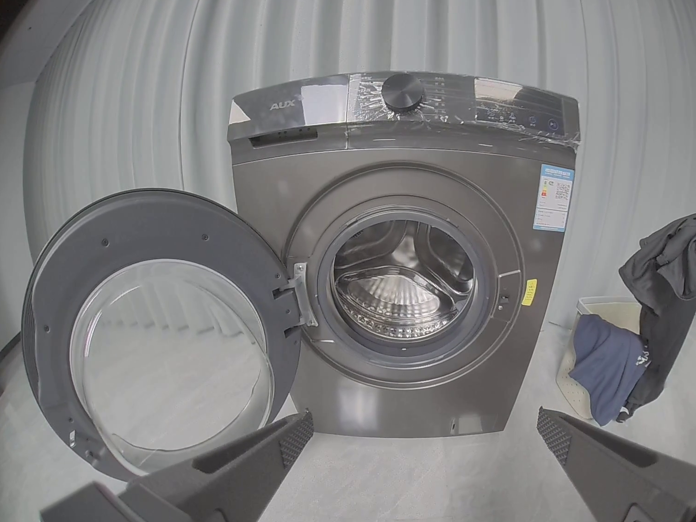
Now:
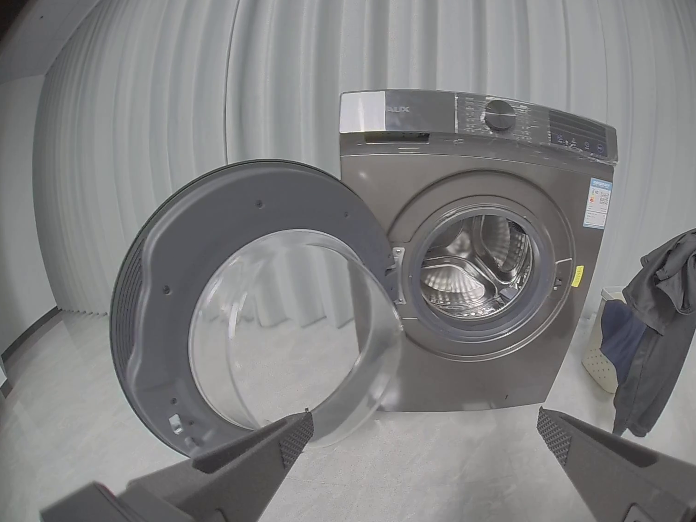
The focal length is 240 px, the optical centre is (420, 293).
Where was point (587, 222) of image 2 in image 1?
[540, 224]
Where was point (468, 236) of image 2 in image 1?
[413, 241]
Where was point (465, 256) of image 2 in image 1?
[414, 264]
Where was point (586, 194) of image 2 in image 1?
[535, 187]
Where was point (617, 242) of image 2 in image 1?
[602, 244]
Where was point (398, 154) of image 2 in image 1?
[286, 156]
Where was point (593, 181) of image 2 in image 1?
[545, 168]
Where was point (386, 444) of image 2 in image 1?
[319, 468]
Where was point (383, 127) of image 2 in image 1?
[266, 127]
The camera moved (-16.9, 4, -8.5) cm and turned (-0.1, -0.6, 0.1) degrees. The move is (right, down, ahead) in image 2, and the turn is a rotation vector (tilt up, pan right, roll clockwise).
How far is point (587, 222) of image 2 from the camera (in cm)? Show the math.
Same point in image 1: (540, 224)
Lens distortion: too large to triangulate
Depth by eye ≈ 46.8 cm
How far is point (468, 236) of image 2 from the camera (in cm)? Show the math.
Same point in image 1: (413, 241)
Lens distortion: small
With the camera's turn undone = (413, 241) rotated by (0.1, 0.6, -0.1) degrees = (415, 241)
Parallax in x = 415 - 468 = -53 px
Pixels from centre = 415 - 420 = -5 px
Depth = (focal length · move right - pixels from centre · move ahead) / parallax = (240 · (-16.9) - (-5) · (-8.5)) / (-53) = (-4056 - 42.5) / (-53) = -4098.5 / (-53) = 77.3 cm
